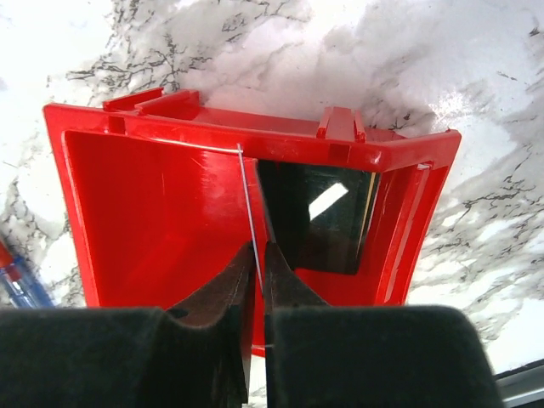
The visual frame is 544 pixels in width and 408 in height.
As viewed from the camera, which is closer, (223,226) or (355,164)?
(355,164)

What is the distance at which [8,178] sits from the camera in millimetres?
259

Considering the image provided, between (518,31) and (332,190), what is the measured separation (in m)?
0.117

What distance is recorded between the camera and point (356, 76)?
180 millimetres

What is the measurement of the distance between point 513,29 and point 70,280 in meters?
0.363

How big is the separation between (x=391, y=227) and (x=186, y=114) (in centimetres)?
12.5

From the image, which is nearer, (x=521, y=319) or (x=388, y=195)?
(x=388, y=195)

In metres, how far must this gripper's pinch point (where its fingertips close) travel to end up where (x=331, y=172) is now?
0.064

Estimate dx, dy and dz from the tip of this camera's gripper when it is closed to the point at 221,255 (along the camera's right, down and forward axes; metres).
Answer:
(-0.032, 0.015, 0.088)

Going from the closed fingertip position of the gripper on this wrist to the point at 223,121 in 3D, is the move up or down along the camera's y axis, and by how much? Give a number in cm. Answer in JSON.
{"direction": "up", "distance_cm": 6.6}

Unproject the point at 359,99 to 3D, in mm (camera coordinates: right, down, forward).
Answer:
(47, -59, 185)

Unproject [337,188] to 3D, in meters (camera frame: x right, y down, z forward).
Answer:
(0.035, -0.010, 0.187)

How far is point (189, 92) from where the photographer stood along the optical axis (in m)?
0.190

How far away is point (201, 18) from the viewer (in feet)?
0.597

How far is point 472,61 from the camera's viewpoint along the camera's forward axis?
0.548 ft

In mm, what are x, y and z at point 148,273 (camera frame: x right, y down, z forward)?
(-82, 44, 217)

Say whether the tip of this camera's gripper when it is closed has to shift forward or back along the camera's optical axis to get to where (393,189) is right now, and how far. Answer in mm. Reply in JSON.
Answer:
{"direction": "forward", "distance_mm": 28}

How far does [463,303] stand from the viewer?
23.0 cm

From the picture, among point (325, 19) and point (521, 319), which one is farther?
point (521, 319)

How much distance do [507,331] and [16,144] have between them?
1.250ft

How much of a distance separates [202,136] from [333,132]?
0.166 ft

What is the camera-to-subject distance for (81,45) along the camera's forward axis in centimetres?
20.1

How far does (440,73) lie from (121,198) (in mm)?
184

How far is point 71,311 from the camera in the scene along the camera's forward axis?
0.111 ft

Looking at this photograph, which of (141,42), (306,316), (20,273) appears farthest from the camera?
(20,273)

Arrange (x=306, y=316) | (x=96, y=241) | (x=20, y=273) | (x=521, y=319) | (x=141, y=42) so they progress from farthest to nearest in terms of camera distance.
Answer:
(x=20, y=273) > (x=521, y=319) > (x=141, y=42) > (x=96, y=241) > (x=306, y=316)

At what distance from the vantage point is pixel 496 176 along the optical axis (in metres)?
0.189
